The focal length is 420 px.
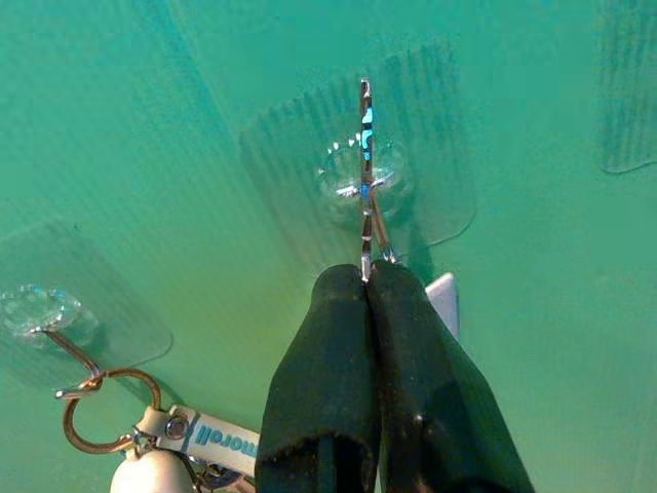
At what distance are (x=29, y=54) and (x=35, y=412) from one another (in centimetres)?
11.7

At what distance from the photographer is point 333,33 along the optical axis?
0.299 ft

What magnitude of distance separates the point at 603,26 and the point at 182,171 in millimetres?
106

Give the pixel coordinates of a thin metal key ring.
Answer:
(364,134)

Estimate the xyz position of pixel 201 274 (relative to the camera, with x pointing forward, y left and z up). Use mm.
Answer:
(120, 37, -9)

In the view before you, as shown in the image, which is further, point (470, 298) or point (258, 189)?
point (470, 298)

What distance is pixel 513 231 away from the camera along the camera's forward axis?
0.408 feet

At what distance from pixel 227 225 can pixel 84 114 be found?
0.041 meters

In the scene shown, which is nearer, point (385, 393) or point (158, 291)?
point (385, 393)

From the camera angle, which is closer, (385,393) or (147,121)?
(385,393)

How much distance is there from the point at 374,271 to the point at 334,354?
3.9 centimetres

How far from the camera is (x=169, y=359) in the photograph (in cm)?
13.6

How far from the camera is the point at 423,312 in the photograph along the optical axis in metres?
0.077

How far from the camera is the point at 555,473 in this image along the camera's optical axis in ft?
0.679

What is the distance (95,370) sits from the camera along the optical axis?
5.12 inches

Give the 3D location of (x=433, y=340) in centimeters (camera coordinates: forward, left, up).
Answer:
(7.0, -1.7, -1.6)

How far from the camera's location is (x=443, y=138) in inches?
4.22

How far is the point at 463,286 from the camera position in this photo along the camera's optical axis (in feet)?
0.435
